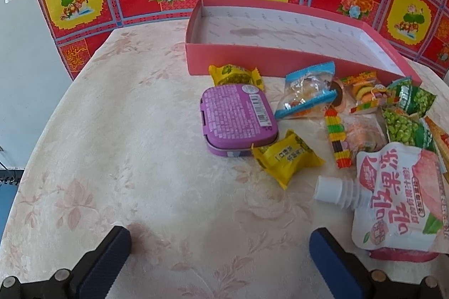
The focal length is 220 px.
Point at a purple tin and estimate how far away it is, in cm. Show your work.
Pixel: (238, 118)
Opposite edges: (202, 124), (273, 116)
Size in pixels = sqrt((273 - 202)^2 + (124 - 116)^2) = 71 px
Real size ≈ 4.8 cm
Distance = focal length * real size / size in pixels = 220 * 4.8 / 71 = 14.9 cm
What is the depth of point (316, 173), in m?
0.134
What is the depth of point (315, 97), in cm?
13.6
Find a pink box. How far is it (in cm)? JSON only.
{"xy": [276, 38], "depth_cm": 23.4}
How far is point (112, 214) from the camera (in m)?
0.118
